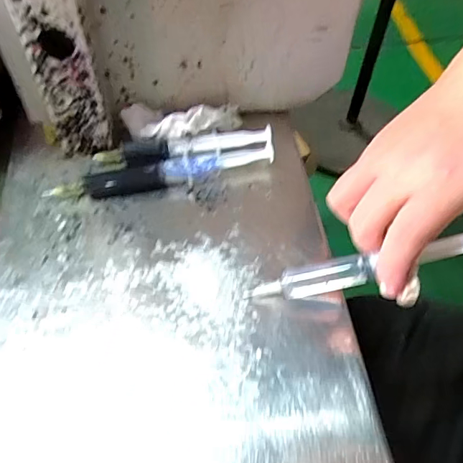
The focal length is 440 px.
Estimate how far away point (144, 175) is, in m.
0.332
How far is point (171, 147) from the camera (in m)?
0.347
